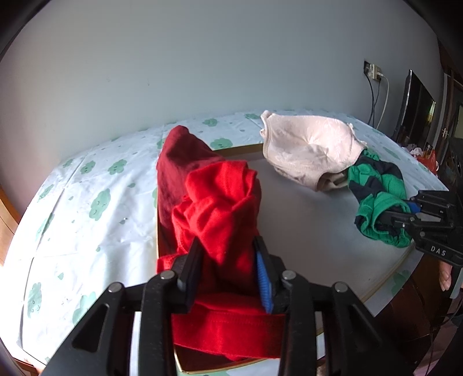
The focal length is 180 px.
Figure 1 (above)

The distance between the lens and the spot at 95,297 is 12 cm.
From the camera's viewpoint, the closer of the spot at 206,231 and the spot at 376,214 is the spot at 206,231.
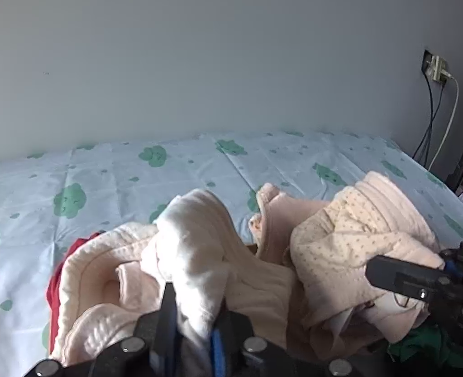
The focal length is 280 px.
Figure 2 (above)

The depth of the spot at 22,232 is 24 cm.
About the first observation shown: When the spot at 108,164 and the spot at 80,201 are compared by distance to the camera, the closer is the spot at 80,201.
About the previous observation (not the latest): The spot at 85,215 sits 21 cm from the camera.
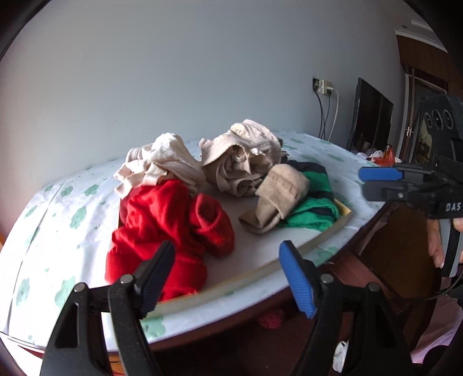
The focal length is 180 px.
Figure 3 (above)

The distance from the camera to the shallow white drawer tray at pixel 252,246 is 21 cm.
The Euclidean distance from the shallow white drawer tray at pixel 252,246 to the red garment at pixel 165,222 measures 11 cm.
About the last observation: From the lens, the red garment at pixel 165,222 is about 16 cm away.
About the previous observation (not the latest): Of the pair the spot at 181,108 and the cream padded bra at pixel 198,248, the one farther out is the spot at 181,108.
